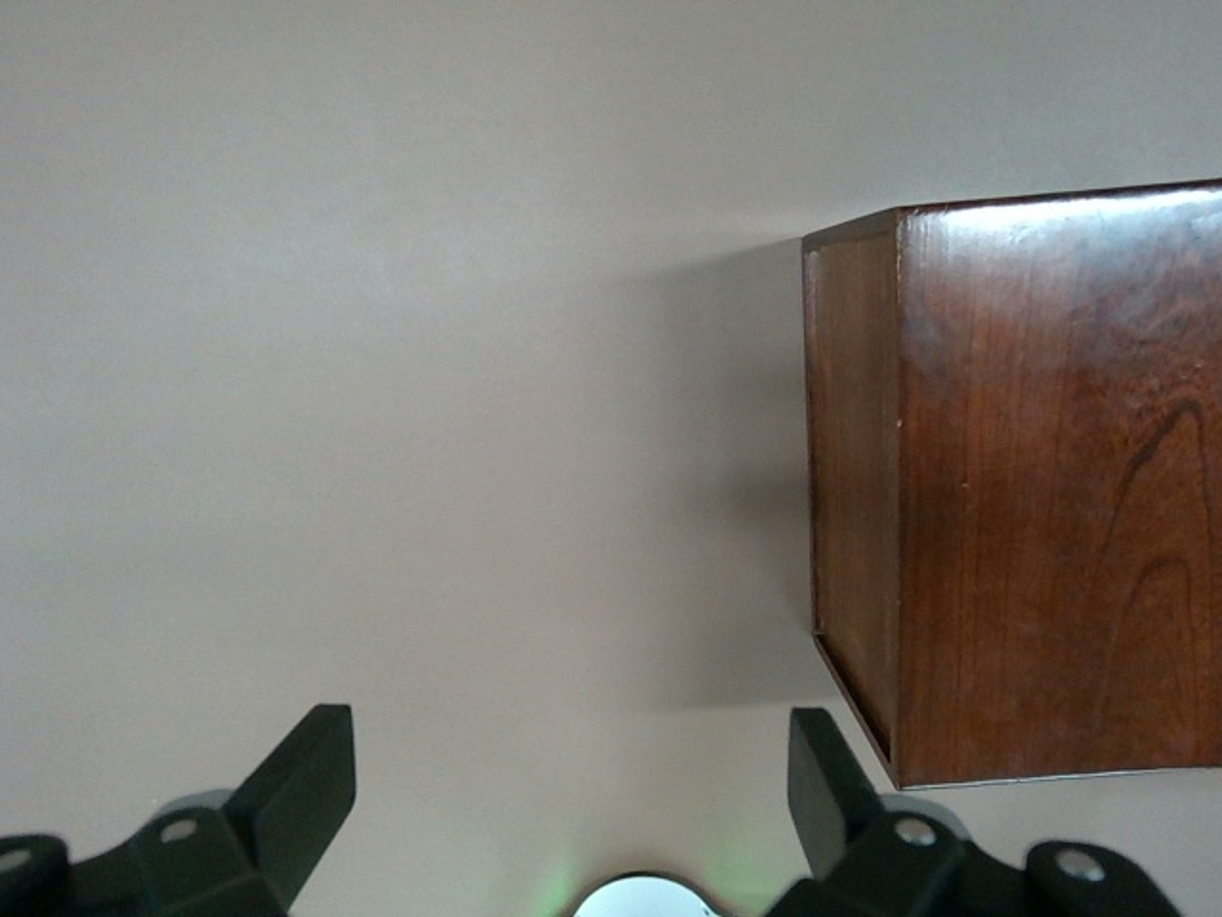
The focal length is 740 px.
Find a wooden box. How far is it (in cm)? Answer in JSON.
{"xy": [1016, 354], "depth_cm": 39.2}
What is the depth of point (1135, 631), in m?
0.426
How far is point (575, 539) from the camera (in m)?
0.642
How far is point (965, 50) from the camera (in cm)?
55.3
